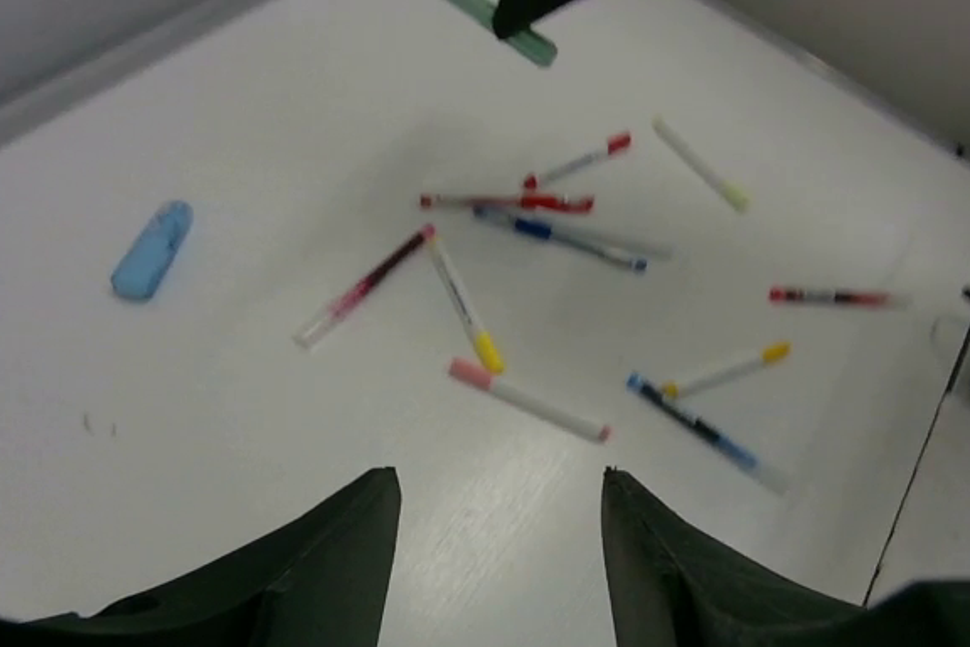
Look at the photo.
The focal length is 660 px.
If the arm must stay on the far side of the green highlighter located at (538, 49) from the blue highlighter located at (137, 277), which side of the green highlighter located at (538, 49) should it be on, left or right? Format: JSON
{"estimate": "right"}
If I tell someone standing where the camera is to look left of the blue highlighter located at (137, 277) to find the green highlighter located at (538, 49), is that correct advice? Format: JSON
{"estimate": "no"}
